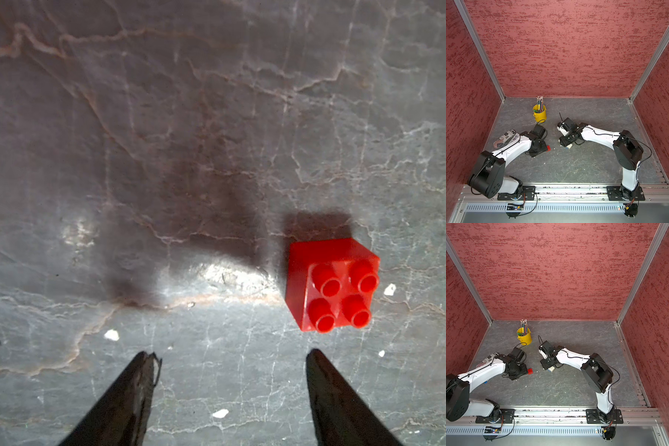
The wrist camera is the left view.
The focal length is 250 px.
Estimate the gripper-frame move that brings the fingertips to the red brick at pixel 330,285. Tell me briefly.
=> Estimate: 4.1 centimeters right, 2.1 centimeters up and 1.7 centimeters forward.
